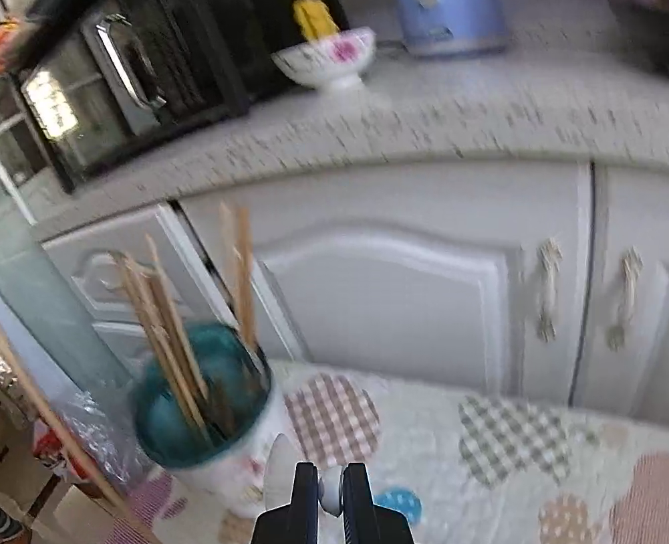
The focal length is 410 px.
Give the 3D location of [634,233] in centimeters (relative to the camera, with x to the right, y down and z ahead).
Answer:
(23.3, -4.6, 26.2)

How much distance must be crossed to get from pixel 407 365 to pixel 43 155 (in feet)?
2.89

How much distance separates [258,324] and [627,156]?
1.616 ft

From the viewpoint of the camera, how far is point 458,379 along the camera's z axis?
45.4 cm

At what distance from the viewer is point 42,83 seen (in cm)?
69.0

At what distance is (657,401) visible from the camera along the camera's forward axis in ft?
1.07

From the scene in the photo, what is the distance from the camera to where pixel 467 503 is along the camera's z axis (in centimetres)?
27.4

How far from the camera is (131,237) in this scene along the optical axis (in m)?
0.53

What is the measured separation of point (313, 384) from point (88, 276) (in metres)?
0.52

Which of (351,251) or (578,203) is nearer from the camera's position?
(578,203)

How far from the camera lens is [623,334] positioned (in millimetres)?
312

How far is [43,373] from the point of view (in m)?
0.71

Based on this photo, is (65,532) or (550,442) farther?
(65,532)

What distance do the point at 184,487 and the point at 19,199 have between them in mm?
735

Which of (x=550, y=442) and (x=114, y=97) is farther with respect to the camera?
(x=114, y=97)

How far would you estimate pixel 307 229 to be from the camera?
1.395 feet

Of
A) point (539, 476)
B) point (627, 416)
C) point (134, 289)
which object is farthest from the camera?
point (627, 416)

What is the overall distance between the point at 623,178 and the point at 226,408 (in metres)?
0.37

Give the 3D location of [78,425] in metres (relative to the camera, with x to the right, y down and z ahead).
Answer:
(-0.494, 0.266, 0.640)

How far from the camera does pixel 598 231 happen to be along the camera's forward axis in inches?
11.07

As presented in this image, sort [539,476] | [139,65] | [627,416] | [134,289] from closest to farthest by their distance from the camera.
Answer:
[539,476]
[134,289]
[627,416]
[139,65]

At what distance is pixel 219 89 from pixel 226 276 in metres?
0.24

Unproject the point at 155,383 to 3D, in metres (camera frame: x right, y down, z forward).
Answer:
(-0.153, 0.089, 0.317)
